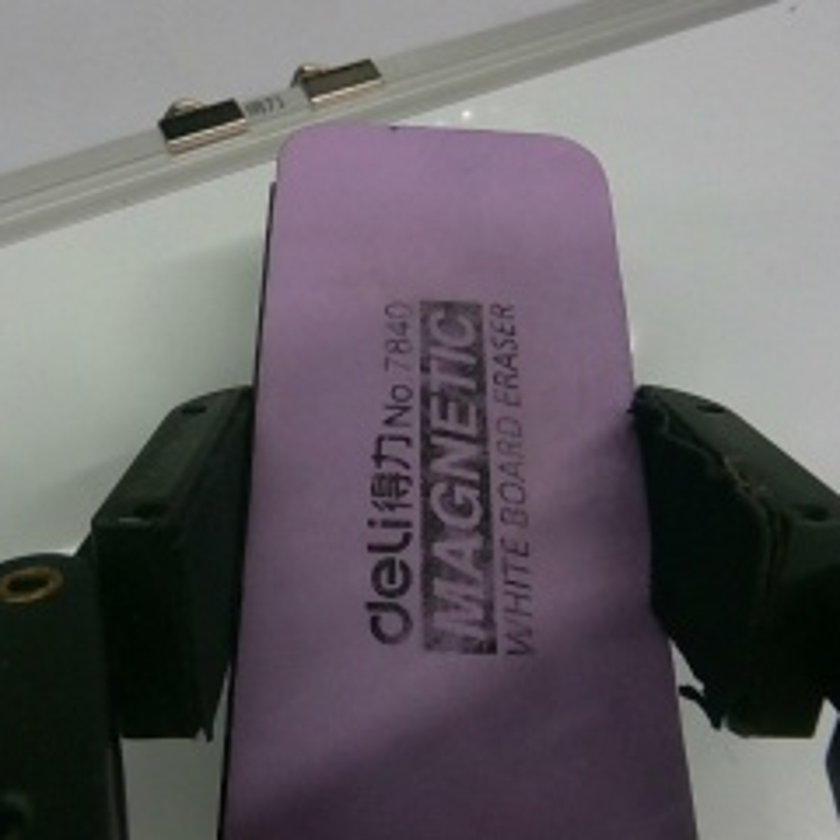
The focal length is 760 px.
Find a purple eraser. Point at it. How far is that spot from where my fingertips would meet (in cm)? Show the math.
Where the fingertips would meet: at (440, 464), depth ≈ 11.2 cm
Purple eraser: at (456, 712), depth ≈ 7.6 cm
Ahead = object depth - fingertip depth = 7.6 - 11.2 = -3.6 cm
Right of the fingertips ≈ -0.2 cm
Down from the fingertips ≈ 2.3 cm
Total distance = √(ahead² + right² + down²) = √((-3.6)² + (-0.2)² + 2.3²) = 4.3 cm
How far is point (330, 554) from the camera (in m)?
0.082
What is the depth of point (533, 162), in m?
0.103
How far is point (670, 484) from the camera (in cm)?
8.1
